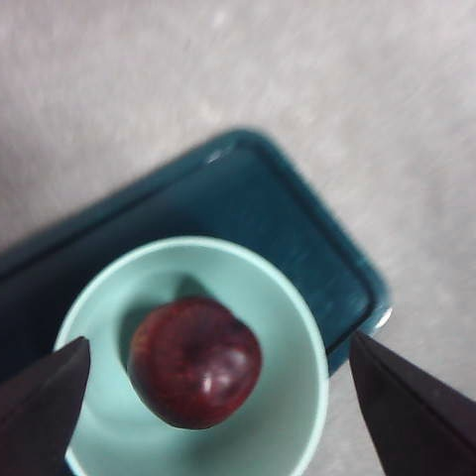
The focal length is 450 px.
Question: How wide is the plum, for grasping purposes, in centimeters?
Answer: Probably around 5.9 centimetres.

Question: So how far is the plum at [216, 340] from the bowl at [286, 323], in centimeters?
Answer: It's about 4.4 centimetres.

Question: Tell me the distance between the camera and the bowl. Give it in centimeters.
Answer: 22.7 centimetres.

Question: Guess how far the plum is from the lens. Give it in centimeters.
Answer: About 20.0 centimetres from the camera.

